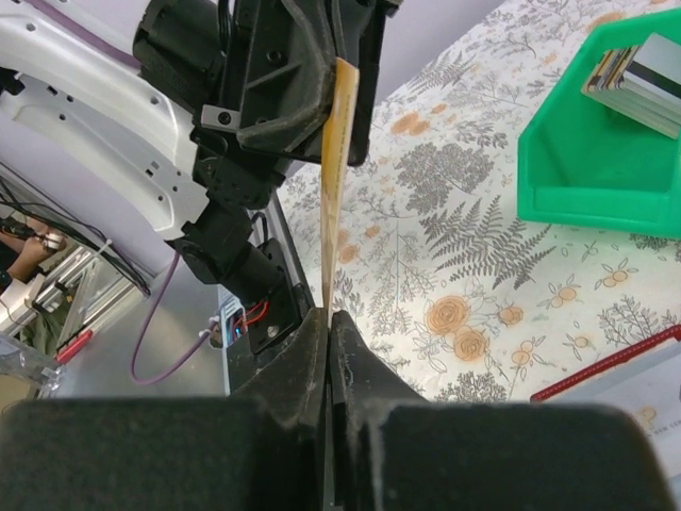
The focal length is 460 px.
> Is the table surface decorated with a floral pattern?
Yes, the table surface is decorated with flowers and leaves.
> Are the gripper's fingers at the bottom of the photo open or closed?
Closed
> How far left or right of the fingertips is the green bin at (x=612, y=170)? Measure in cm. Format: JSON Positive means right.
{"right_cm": 23.7}
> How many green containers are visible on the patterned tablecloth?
One green container
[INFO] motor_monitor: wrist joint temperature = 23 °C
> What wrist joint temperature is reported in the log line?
The reported wrist joint temperature is 23 °C.
